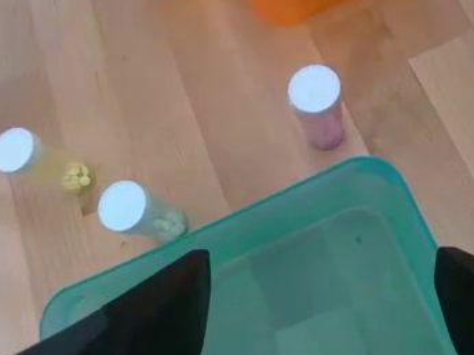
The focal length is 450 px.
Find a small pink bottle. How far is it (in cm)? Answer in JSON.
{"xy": [314, 87], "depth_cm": 22.4}
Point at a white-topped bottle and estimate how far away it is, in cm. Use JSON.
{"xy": [134, 213], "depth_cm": 22.2}
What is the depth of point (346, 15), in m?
0.30
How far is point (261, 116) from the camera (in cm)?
29.4
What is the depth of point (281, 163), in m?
0.28
